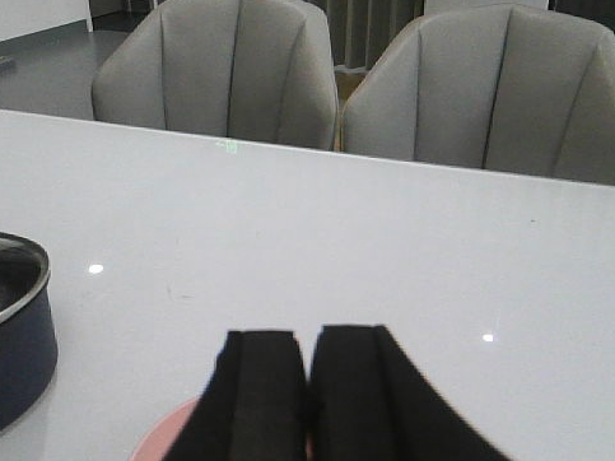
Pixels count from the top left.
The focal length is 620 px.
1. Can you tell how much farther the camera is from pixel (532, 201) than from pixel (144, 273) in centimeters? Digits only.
13.5
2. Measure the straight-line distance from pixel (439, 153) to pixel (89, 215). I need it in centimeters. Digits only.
62.5
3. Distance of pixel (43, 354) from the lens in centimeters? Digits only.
44.9
